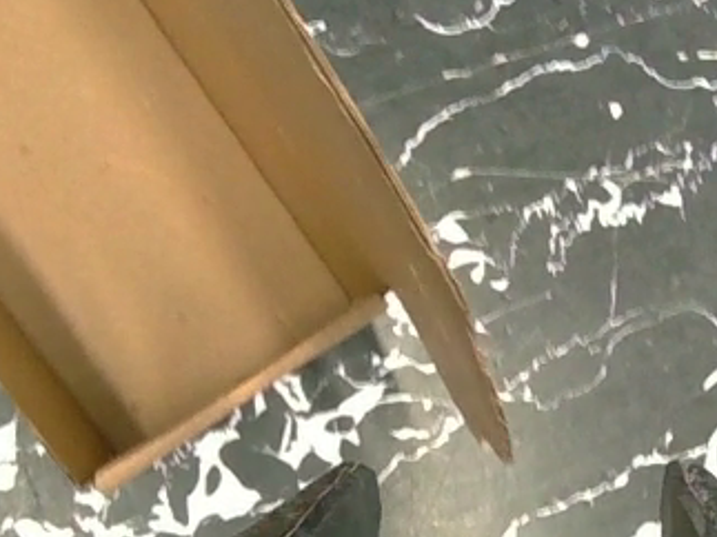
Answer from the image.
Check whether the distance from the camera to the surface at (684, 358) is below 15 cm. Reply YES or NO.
NO.
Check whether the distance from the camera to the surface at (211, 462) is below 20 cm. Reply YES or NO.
NO.
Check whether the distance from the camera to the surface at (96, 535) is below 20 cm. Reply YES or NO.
NO.
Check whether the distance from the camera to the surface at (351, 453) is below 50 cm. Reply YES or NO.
YES.
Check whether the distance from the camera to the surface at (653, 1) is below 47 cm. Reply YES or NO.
YES.
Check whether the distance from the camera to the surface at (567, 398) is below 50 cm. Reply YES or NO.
YES.
